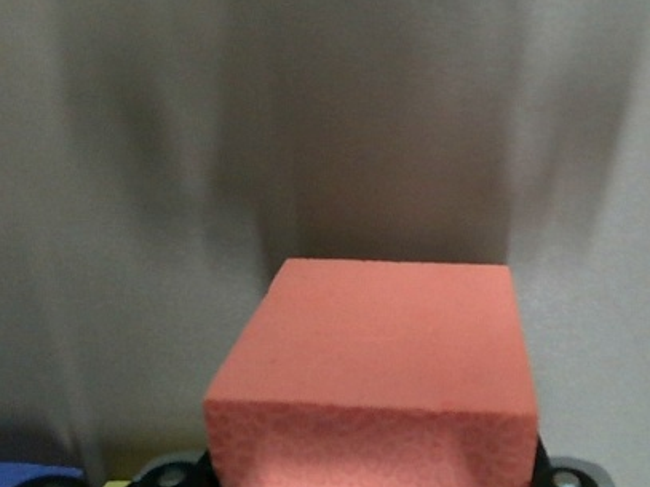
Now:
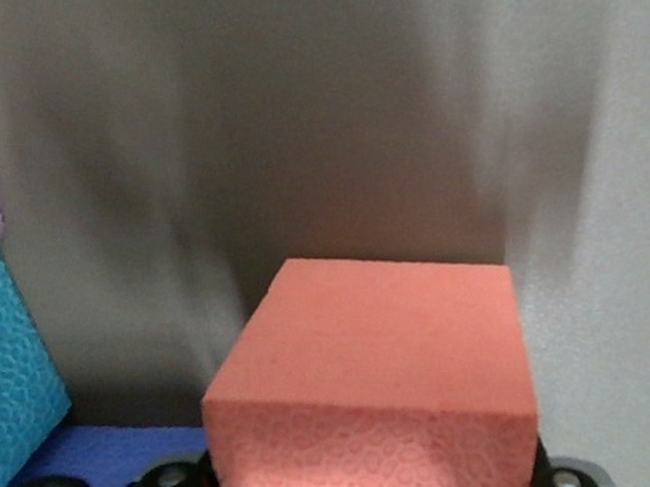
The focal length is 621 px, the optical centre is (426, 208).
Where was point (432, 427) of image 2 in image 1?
moved
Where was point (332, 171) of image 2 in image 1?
[169, 266]
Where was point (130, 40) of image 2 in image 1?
out of view
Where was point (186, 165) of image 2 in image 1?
[42, 248]
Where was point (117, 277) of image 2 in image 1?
out of view
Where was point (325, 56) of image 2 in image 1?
[162, 173]
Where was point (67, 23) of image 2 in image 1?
out of view
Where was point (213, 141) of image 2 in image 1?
[65, 231]
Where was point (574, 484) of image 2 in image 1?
on the gripper
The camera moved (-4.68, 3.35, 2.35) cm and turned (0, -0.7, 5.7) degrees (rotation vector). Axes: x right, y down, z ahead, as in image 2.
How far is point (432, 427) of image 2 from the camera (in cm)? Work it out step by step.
In image 1: it moved, so can't triangulate
Depth by eye ≈ 10.7 cm
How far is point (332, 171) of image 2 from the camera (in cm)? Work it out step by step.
In image 1: (169, 266)
Lens distortion: small
Without the rotation = (169, 266) rotated by (0, 0.7, -5.7) degrees = (185, 290)
Parallax in x = 185 - 332 = -147 px
Pixels from centre = 185 - 426 = -241 px
Depth = (focal length × move right - pixels from centre × move ahead) / parallax = (621 × (-4.68) - (-241) × 2.35) / (-147) = (-2906.28 - (-566.35)) / (-147) = -2339.93 / (-147) = 15.9 cm
